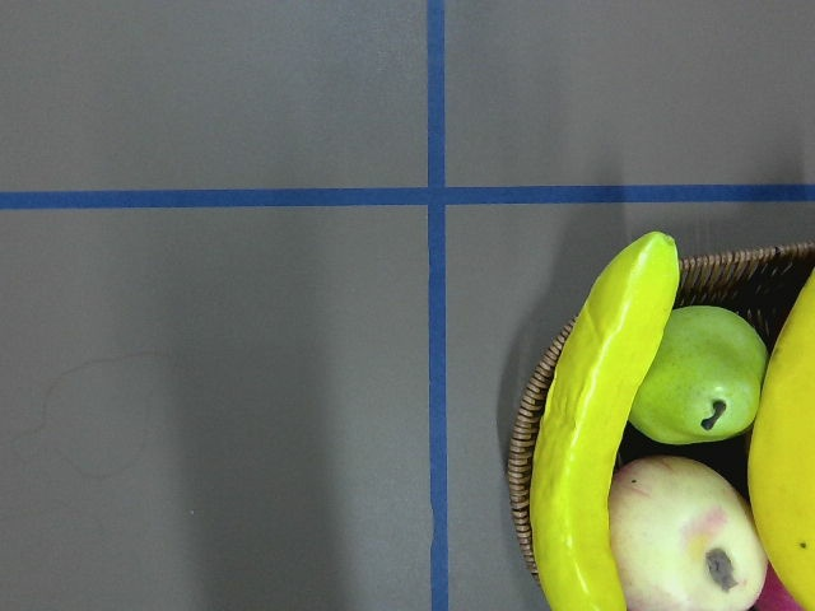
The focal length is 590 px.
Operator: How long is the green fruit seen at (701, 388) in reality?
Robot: Approximately 69 millimeters.
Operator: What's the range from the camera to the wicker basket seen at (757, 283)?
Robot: 322 millimeters or so.
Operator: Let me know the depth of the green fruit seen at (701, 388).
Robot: 264 millimeters or so.
